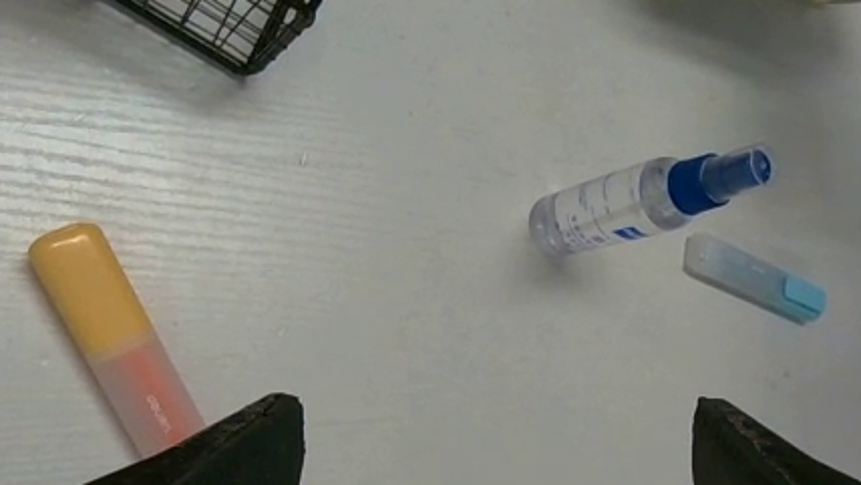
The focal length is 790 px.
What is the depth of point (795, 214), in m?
0.524
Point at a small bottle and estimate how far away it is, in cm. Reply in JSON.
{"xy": [650, 198], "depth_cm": 32.8}
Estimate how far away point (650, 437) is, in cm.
43.2
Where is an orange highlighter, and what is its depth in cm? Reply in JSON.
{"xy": [75, 262], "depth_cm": 26.1}
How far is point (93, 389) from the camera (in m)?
0.276
